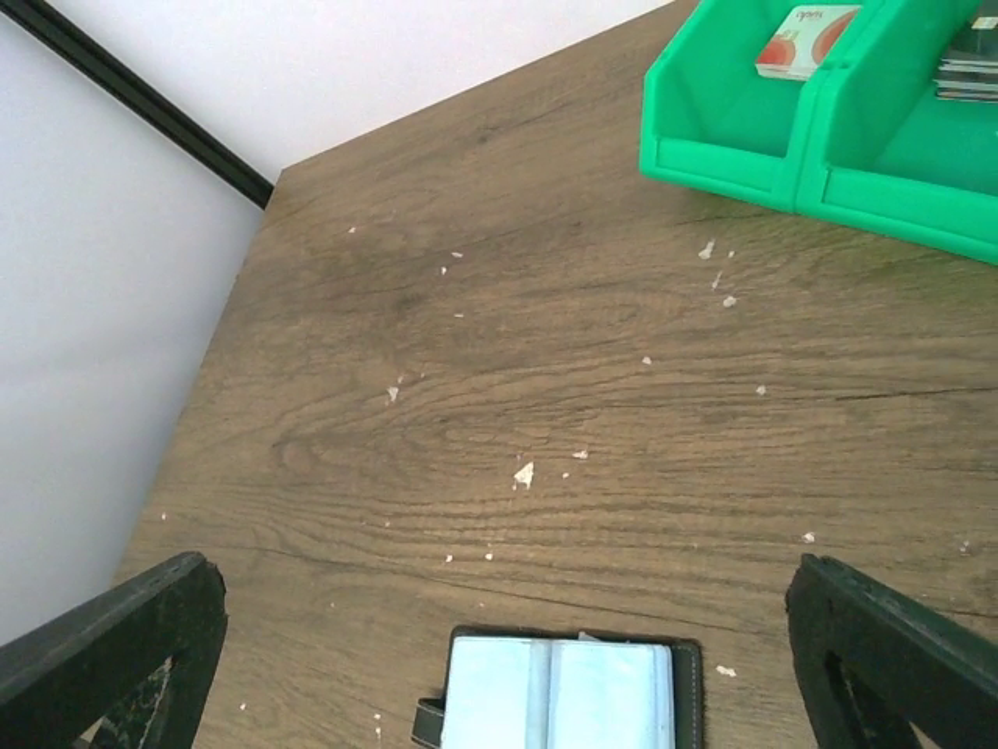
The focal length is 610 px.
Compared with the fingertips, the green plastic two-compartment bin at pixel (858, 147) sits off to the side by 20.2 centimeters to the right.
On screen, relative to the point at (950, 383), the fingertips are lower.
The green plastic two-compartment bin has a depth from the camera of 34.5 centimeters.
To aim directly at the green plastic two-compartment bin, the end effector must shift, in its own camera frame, up.
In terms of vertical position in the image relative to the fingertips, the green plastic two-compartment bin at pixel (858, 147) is further up.
